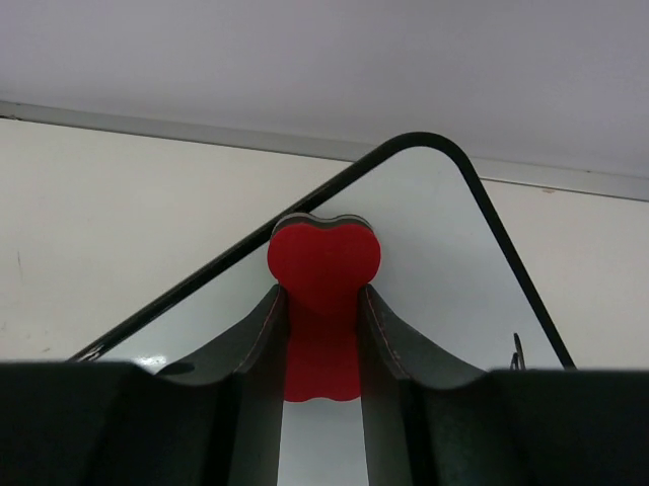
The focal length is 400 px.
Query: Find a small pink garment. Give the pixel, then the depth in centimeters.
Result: I'd need a view that shows the small pink garment, and this one doesn't.
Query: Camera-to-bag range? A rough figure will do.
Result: I'd need a view that shows the bag, and this one doesn't.
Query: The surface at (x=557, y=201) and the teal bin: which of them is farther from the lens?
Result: I don't see a teal bin.
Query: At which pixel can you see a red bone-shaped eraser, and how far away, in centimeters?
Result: (x=322, y=268), 14 cm
